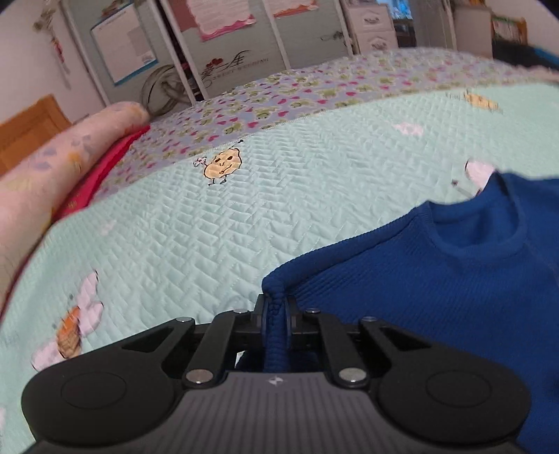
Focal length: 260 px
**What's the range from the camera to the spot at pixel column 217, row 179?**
approximately 16.4 inches

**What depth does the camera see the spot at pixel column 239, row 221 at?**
approximately 12.3 inches

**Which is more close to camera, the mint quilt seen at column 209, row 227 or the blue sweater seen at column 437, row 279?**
the blue sweater

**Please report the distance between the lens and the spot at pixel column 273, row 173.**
approximately 14.8 inches

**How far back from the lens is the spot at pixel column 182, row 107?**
approximately 72.0 inches

